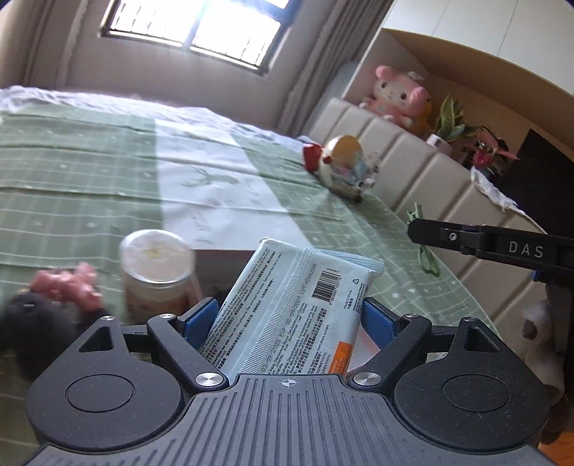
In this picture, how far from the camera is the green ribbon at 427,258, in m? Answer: 0.759 m
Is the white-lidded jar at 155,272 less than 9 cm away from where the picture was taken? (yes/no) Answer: no
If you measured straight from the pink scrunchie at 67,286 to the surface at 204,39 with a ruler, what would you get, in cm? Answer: 207.0 cm
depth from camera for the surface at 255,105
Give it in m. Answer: 1.994 m
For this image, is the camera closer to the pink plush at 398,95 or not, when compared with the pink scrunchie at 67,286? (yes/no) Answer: no
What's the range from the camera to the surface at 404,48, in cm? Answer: 124.1 cm
